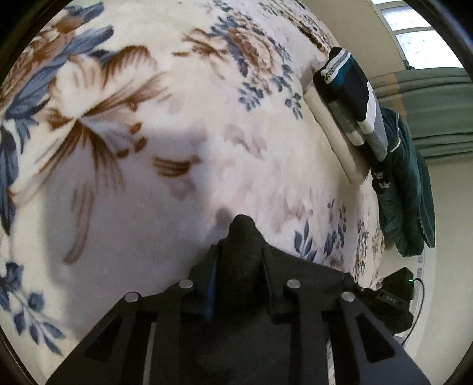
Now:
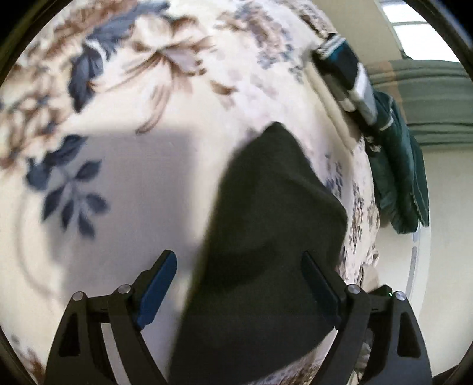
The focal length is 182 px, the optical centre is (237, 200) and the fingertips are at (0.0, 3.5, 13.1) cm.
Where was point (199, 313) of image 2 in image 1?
out of view
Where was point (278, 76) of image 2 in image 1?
[270, 116]
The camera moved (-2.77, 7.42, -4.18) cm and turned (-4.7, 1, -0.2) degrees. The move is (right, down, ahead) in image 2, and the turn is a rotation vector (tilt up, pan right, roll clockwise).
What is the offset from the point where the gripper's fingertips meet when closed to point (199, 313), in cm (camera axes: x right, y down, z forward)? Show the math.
Match in image 1: out of view, so can't triangulate
Depth ~ 12.6 cm
Right of the camera ~ -3.2 cm
Down from the camera ~ 9.3 cm
From the fingertips = (right, down, depth) - fingertips = (-3.2, 9.3, 12.6) - (0.0, 3.5, 13.1) = (-3.2, 5.8, -0.5) cm
Between the fingers? no
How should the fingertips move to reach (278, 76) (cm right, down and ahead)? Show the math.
Match in image 1: (270, 116)
Lens distortion: too large to triangulate
Depth ~ 21.2 cm
Right of the camera ~ 5.9 cm
Down from the camera ~ -17.9 cm
From the fingertips = (right, down, depth) - fingertips = (5.9, -17.9, 21.2) - (0.0, 3.5, 13.1) = (5.9, -21.4, 8.1) cm
Between the fingers? no
